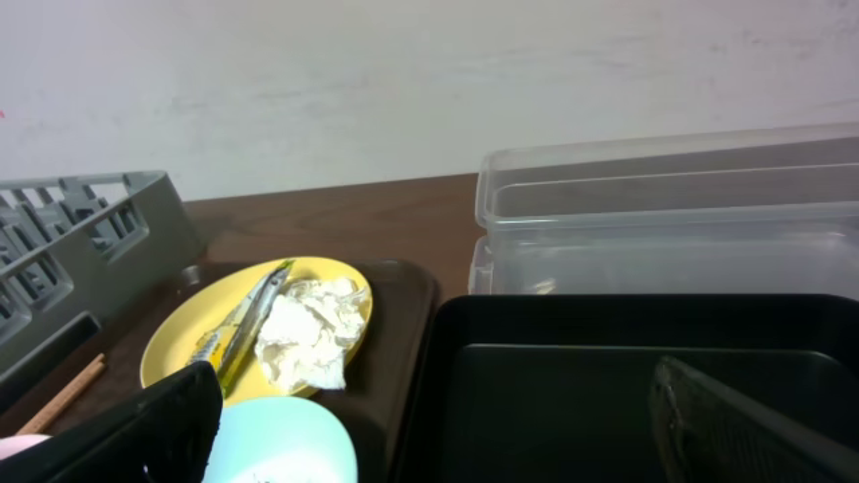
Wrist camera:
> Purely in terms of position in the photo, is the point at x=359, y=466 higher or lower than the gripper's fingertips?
Lower.
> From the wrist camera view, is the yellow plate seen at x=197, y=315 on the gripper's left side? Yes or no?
Yes.
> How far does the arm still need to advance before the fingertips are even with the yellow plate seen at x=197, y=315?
256 millimeters.
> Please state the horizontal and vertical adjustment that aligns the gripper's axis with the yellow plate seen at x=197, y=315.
Left 209 millimeters and down 155 millimeters.
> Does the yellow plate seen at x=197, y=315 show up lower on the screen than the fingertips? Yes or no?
No.
